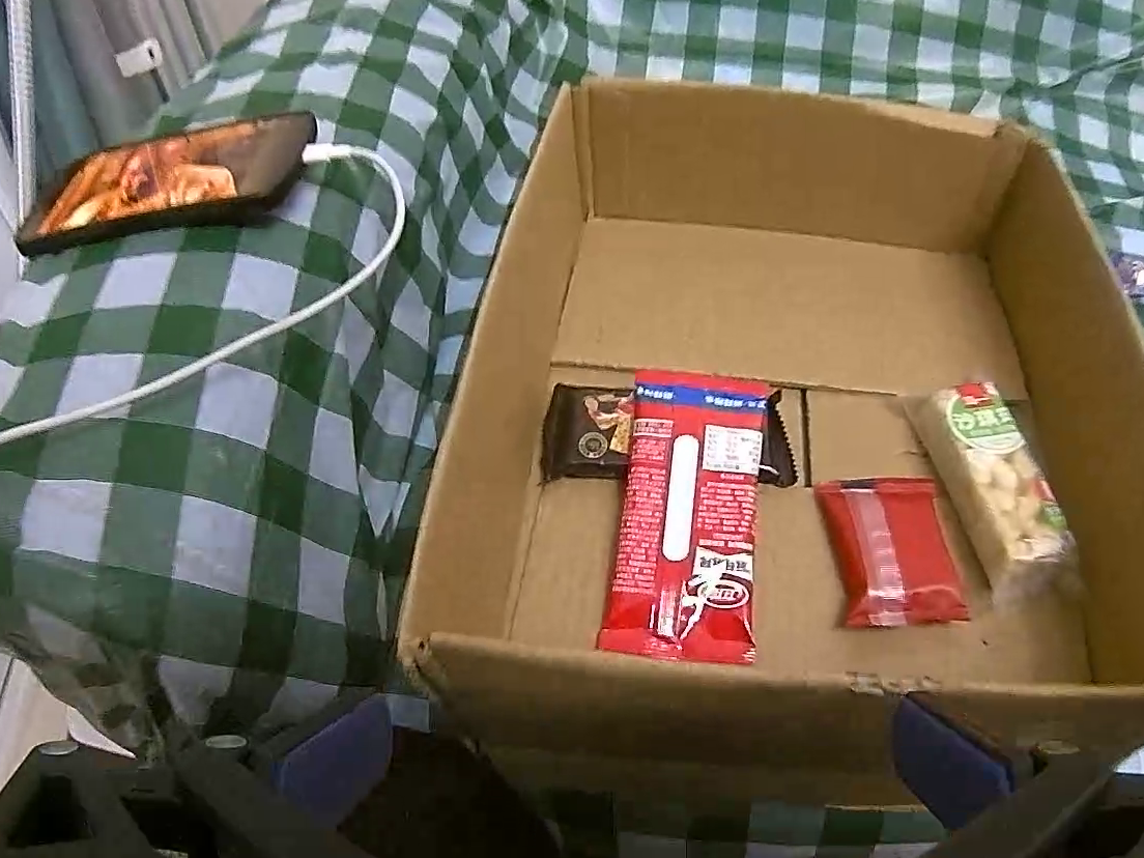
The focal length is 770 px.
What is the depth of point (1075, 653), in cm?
30.8
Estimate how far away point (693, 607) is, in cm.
31.5
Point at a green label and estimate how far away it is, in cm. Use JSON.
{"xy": [983, 423], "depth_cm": 34.8}
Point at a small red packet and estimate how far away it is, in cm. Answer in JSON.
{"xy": [887, 554], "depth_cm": 32.3}
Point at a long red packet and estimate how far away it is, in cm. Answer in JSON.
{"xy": [685, 523], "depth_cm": 33.0}
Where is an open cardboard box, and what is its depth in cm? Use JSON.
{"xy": [504, 316], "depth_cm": 31.1}
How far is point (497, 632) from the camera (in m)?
0.310
